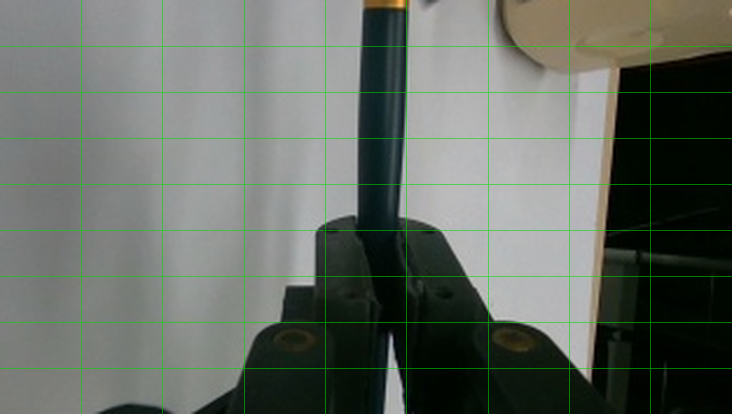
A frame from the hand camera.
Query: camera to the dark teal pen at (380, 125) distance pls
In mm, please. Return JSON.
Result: {"value_mm": 75}
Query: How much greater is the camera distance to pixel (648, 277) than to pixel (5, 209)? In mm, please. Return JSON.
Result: {"value_mm": 1442}
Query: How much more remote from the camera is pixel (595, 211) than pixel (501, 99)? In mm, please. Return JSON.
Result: {"value_mm": 127}
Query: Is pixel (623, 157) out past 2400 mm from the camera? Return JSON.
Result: {"value": false}
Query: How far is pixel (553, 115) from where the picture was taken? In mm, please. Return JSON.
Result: {"value_mm": 332}
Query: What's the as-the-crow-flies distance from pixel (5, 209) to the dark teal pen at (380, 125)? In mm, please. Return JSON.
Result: {"value_mm": 83}
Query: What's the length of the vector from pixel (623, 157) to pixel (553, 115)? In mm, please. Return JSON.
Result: {"value_mm": 1533}
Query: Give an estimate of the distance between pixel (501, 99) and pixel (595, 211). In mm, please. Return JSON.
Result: {"value_mm": 175}
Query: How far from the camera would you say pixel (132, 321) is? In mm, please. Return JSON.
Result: {"value_mm": 123}
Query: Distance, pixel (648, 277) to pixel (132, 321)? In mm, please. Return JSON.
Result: {"value_mm": 1685}
